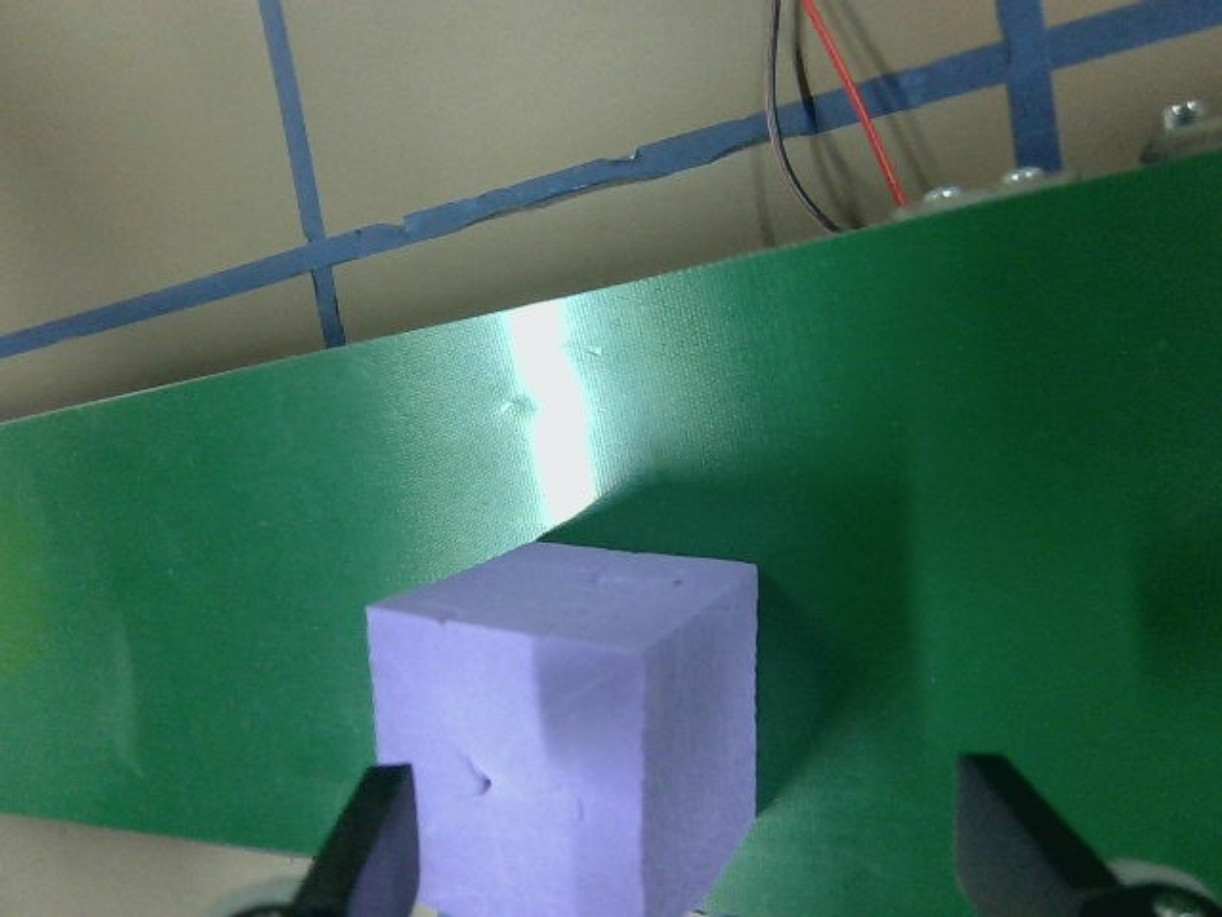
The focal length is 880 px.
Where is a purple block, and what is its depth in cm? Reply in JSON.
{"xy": [566, 688], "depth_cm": 15.3}
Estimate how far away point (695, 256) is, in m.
0.26
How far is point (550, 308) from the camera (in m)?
0.20
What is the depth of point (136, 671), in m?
0.29
